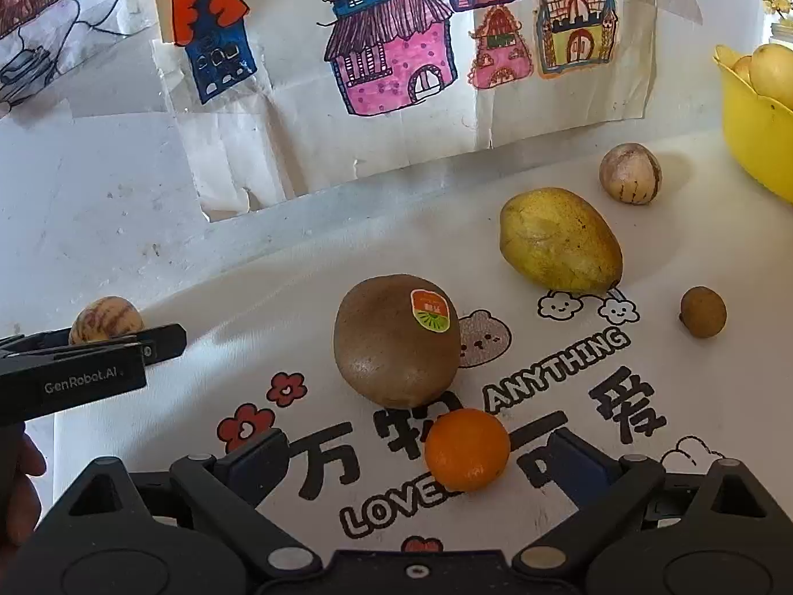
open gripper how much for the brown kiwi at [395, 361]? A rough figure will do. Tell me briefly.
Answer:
Just about 2 in.
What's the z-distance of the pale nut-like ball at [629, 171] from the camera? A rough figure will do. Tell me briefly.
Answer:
Its depth is about 10 in.
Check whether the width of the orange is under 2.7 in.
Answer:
yes
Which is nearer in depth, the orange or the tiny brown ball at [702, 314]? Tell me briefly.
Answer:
Looks like the orange.
